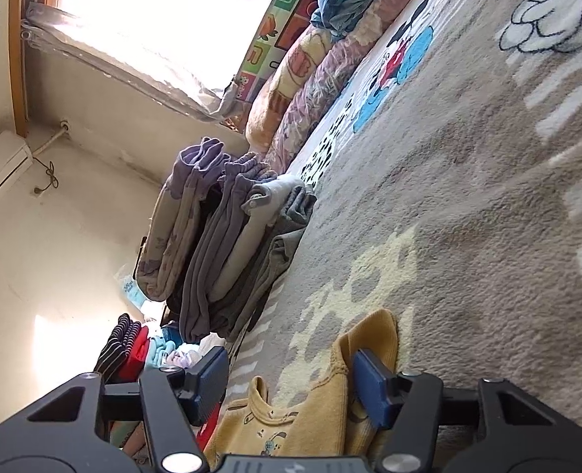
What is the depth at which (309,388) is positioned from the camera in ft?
0.697

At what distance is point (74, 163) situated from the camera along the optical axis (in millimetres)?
2320

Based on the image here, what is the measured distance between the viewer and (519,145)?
131mm

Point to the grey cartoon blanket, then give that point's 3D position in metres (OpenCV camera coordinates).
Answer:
(522, 240), at (0.077, 0.000, 0.108)

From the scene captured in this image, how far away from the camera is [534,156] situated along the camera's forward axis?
119 millimetres

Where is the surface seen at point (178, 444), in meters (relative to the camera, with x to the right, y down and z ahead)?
(-0.021, 0.038, 0.059)

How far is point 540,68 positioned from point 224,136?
2.029 meters

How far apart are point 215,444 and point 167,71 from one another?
1811mm

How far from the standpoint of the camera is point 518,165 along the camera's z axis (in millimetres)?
127

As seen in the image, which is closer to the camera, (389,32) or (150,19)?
(389,32)

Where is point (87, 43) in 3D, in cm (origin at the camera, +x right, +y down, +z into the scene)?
(-106.7, -104.4, 158.1)

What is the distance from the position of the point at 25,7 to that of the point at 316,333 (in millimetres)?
2539

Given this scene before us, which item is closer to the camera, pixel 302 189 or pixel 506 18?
pixel 506 18

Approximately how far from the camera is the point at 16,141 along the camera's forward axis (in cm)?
201.6

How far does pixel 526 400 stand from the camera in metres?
0.067

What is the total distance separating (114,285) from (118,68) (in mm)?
1223

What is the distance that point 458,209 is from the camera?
0.157 metres

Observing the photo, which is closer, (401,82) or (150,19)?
(401,82)
